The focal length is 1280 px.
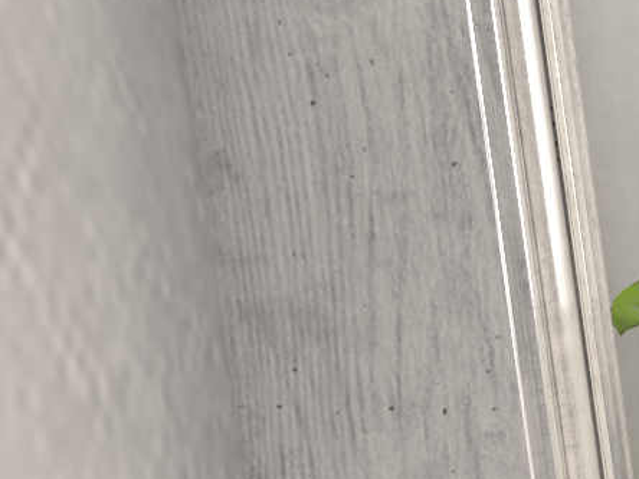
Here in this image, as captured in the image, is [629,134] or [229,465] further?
[629,134]

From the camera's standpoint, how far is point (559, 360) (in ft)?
7.76

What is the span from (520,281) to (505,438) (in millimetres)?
1086

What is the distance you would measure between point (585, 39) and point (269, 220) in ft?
9.98

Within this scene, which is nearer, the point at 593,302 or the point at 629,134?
the point at 593,302

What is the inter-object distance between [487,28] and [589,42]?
193cm

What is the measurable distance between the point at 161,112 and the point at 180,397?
48mm

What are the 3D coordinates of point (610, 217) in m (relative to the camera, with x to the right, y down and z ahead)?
(0.73, -0.06, 3.13)

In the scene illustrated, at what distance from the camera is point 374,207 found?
228 millimetres

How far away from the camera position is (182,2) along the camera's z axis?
24 cm

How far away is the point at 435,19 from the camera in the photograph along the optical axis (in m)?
0.23

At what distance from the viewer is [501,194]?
1295 millimetres

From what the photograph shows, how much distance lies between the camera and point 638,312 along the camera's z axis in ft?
8.53

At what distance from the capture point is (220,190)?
23 centimetres

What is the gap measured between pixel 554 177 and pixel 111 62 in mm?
2292

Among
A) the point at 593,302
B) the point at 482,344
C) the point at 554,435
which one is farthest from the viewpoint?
the point at 593,302

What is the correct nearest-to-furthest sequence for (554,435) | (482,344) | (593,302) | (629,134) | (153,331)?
1. (153,331)
2. (482,344)
3. (554,435)
4. (593,302)
5. (629,134)

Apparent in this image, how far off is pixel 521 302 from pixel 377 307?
108 cm

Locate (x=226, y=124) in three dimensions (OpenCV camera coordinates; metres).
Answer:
(-0.02, -0.02, 0.23)

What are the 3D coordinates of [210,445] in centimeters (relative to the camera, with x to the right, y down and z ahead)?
(-2, 3, 22)

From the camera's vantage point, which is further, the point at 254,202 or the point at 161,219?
the point at 254,202

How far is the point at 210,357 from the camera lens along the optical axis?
0.74ft

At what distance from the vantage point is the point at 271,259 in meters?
0.23
